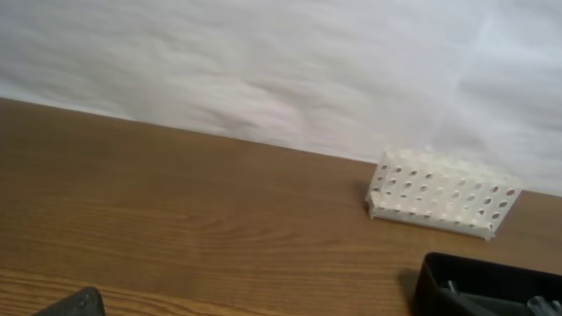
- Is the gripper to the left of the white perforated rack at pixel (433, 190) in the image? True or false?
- true
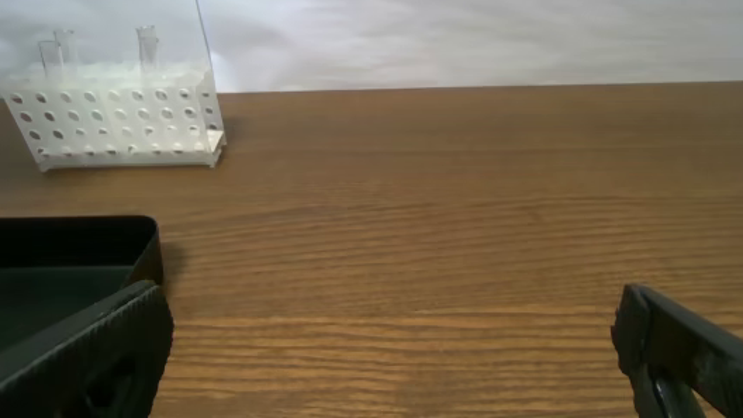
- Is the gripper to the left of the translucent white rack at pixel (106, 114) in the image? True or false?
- false
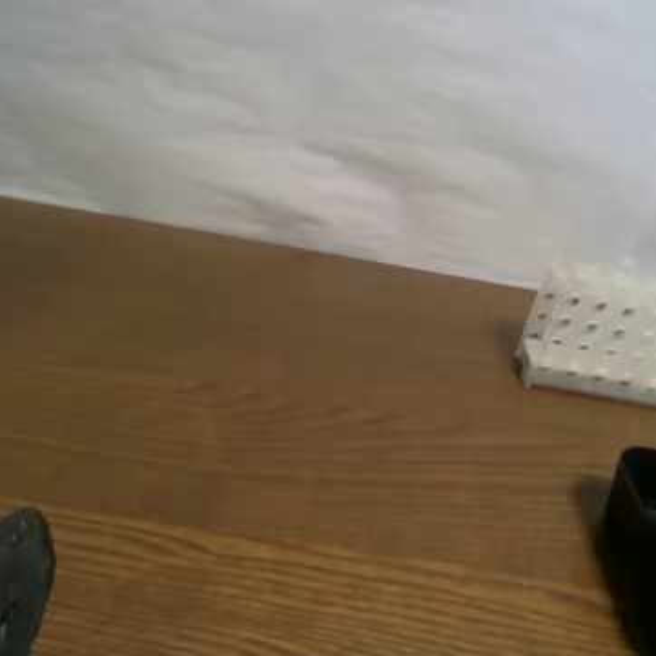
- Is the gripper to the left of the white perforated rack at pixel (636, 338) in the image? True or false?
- true
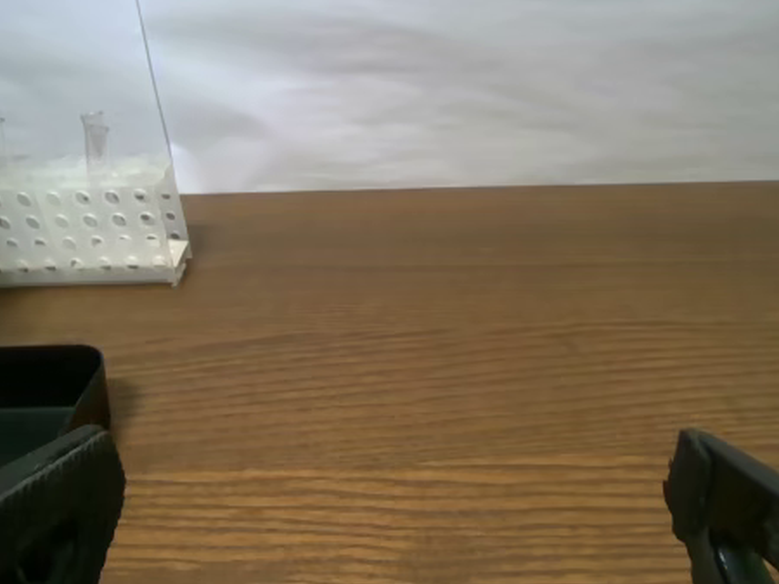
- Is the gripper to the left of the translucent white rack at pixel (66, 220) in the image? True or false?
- false
